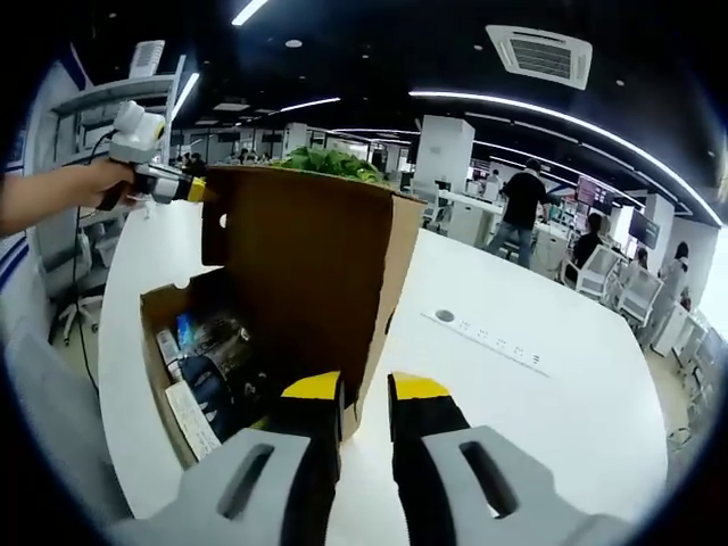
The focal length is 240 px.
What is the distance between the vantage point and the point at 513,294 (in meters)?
0.587

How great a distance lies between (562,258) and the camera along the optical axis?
2100 millimetres

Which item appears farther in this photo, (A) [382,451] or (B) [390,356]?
(B) [390,356]

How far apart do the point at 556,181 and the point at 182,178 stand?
7.131 m

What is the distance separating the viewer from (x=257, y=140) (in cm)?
555.3

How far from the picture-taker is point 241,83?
132.66 inches

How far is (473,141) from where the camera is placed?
17.408ft

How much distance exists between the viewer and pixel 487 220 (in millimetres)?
2951

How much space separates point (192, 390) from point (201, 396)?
0.66 inches

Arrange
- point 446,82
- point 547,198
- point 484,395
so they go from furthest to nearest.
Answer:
point 446,82 → point 547,198 → point 484,395

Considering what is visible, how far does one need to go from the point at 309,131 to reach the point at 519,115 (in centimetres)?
531.0

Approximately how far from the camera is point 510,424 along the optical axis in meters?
0.227

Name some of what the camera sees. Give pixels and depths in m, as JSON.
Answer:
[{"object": "white strip", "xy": [491, 339], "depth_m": 0.400}, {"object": "round disc", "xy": [445, 316], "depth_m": 0.457}]

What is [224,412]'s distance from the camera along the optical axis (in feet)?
0.538

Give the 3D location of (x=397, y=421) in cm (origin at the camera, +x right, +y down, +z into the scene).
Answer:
(1.2, 5.4, 7.2)

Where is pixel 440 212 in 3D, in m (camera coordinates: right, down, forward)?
(1.071, -0.800, 3.205)

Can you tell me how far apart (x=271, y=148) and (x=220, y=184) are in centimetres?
686.7

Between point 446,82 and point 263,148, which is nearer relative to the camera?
point 446,82
